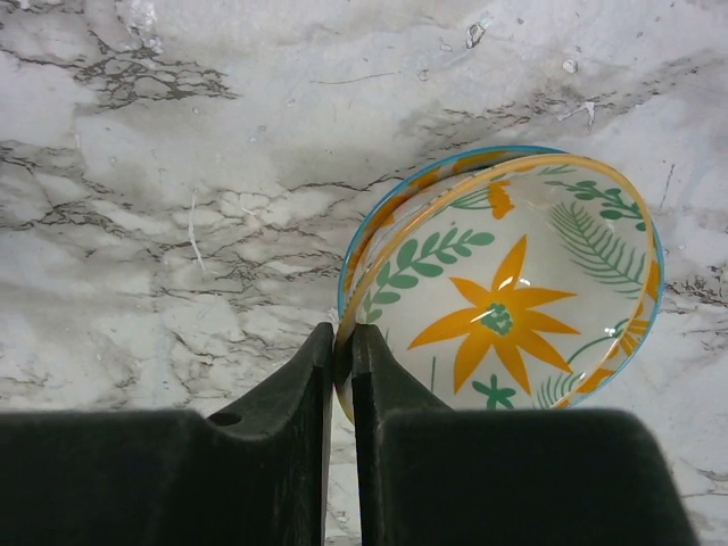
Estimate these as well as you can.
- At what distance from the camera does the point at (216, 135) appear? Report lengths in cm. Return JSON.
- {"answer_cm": 20.0}
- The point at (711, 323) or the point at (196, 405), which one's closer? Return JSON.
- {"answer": "point at (711, 323)"}
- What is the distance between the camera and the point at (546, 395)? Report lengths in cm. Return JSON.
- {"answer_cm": 18.0}
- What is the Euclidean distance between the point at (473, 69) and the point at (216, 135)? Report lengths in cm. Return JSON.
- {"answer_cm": 11.5}
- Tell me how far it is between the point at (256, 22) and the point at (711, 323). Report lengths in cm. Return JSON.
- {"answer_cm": 26.4}
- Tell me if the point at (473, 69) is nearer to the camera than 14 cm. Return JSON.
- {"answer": false}
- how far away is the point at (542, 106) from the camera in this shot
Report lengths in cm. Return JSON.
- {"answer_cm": 18.9}
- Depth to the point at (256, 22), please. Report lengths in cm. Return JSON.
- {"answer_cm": 18.0}
